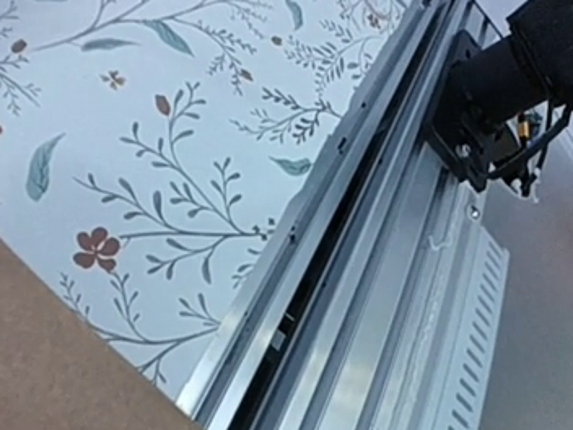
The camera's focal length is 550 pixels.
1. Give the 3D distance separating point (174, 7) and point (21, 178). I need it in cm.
13.4 centimeters
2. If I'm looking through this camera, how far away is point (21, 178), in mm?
191 millimeters
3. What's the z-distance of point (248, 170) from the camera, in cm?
26.5 centimeters
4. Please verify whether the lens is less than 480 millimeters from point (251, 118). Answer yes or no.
Yes
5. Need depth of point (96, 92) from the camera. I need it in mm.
227 millimeters
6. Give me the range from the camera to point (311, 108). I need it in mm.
315 millimeters
